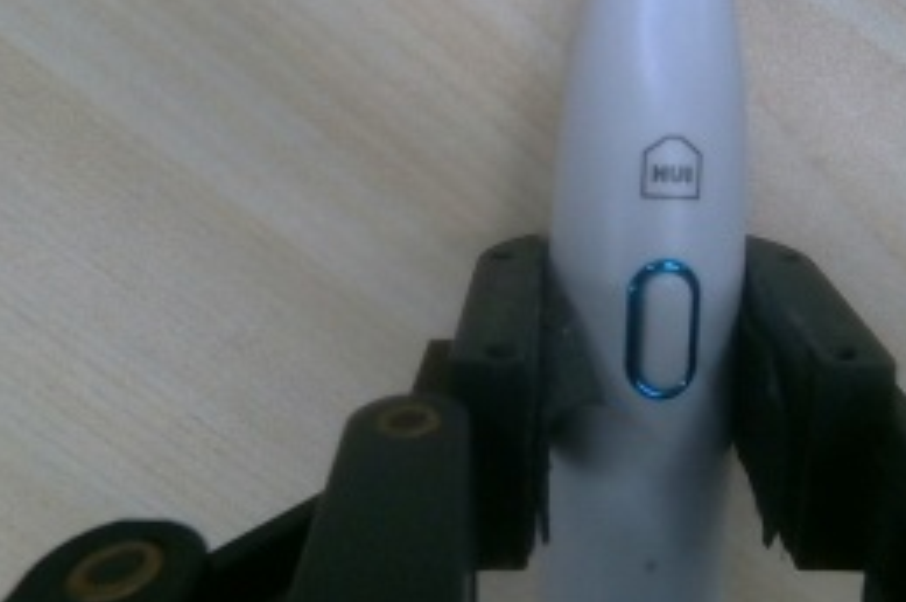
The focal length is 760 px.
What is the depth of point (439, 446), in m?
0.066
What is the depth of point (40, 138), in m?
0.113
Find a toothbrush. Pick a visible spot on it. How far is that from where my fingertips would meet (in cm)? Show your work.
Where the fingertips would meet: pixel (625, 289), depth: about 11.2 cm
Toothbrush: pixel (652, 155), depth: about 8.2 cm
Forward = object depth - fingertip depth = 8.2 - 11.2 = -3.0 cm
Right of the fingertips: about 0.1 cm
Down from the fingertips: about -1.6 cm
Distance = sqrt(forward^2 + right^2 + down^2) = sqrt((-3.0)^2 + 0.1^2 + (-1.6)^2) = 3.4 cm
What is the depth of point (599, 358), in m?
0.086
